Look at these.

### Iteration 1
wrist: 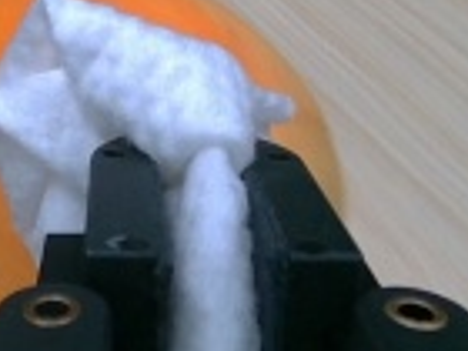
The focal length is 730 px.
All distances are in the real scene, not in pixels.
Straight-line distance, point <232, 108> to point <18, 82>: 4 centimeters.
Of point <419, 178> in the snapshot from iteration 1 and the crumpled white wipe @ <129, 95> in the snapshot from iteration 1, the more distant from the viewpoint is point <419, 178> in the snapshot from iteration 1.
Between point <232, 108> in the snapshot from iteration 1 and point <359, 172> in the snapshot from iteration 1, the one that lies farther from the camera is point <359, 172> in the snapshot from iteration 1.

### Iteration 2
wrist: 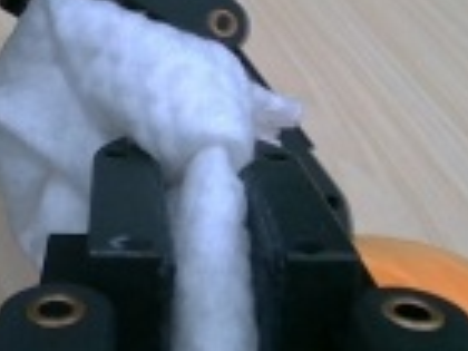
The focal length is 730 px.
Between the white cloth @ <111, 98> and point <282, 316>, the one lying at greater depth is the white cloth @ <111, 98>.

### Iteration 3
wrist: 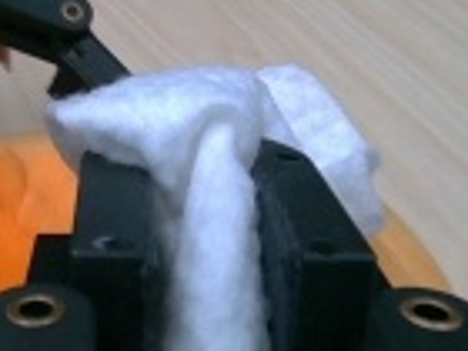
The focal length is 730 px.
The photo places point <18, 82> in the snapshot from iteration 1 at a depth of 11 centimeters.
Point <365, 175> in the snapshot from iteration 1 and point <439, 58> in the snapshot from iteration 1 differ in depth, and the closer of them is point <365, 175> in the snapshot from iteration 1.
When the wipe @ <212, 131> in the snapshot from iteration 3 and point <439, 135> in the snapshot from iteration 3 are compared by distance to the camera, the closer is the wipe @ <212, 131> in the snapshot from iteration 3.
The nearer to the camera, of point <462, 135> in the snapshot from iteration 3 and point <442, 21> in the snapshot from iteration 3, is point <462, 135> in the snapshot from iteration 3.
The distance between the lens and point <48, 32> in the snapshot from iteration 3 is 16 centimeters.
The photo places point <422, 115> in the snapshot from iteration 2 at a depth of 33 centimeters.
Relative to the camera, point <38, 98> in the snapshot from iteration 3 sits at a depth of 30 centimeters.
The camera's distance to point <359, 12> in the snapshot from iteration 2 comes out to 36 centimeters.
